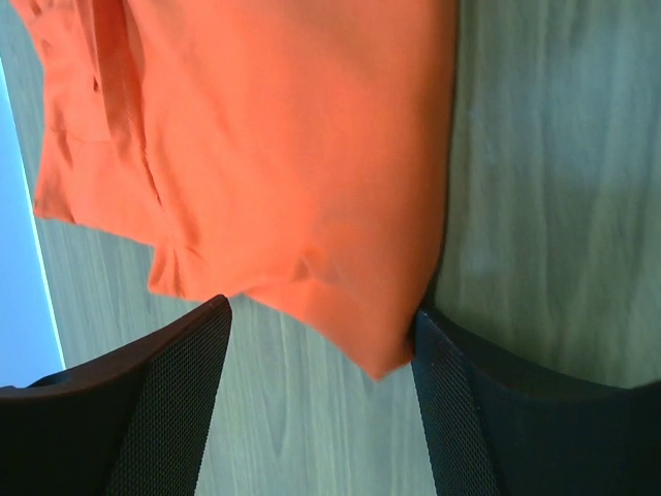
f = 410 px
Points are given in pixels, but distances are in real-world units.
How far does the spot at pixel (611,276) sit from the spot at pixel (471,184)?
0.047 metres
How far back from the lens is the spot at pixel (580,174)?
0.110 metres
Could you figure out which of the spot at pixel (611,276) and the spot at pixel (211,258) is farther away?
the spot at pixel (211,258)
